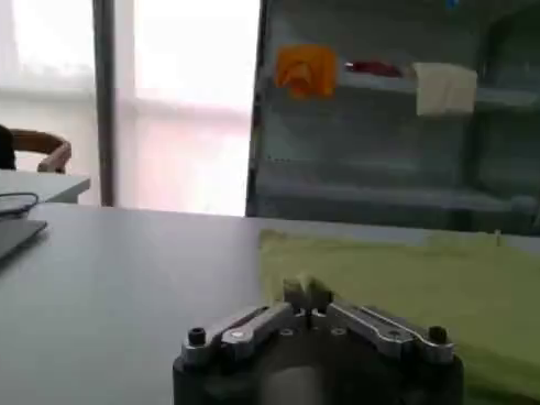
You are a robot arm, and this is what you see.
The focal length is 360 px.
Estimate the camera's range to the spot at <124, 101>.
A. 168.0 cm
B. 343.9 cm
A
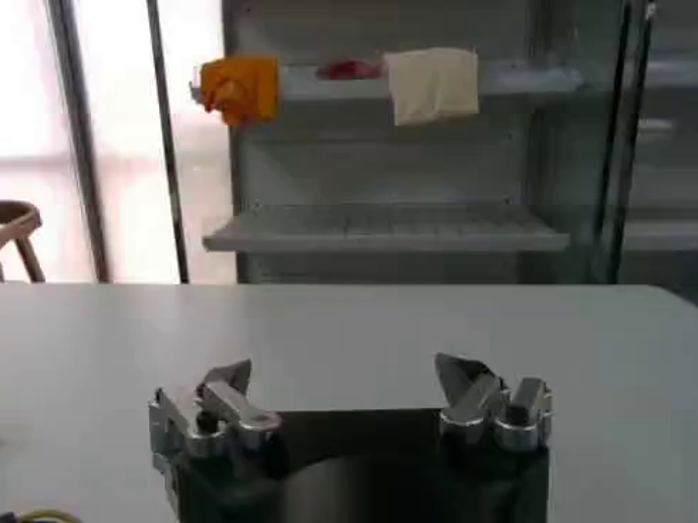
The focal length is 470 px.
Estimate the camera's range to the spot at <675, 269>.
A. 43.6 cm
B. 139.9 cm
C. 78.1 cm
B
